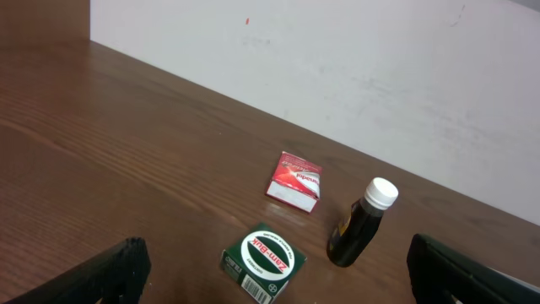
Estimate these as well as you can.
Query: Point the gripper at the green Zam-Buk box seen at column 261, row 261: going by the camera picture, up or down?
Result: down
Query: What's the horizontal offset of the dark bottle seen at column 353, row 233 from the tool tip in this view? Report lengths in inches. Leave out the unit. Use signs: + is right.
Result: 3.5
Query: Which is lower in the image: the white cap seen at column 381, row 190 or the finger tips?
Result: The finger tips
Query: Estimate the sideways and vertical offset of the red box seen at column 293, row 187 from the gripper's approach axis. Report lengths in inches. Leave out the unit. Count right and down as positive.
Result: (1.1, 5.1)
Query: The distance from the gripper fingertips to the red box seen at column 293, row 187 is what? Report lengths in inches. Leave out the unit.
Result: 10.7
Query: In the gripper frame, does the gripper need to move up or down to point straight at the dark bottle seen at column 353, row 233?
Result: down
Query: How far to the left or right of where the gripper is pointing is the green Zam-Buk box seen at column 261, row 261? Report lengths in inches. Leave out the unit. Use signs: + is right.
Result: -0.4
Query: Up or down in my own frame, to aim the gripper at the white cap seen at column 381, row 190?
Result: down
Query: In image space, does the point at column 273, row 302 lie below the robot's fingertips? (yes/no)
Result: Yes
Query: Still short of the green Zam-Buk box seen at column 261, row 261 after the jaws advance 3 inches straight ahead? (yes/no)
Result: Yes
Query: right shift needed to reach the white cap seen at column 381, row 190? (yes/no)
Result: Yes
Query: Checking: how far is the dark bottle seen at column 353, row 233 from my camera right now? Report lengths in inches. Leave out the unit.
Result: 11.8
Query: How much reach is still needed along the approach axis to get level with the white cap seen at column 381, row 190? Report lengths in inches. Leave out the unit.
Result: 6.4
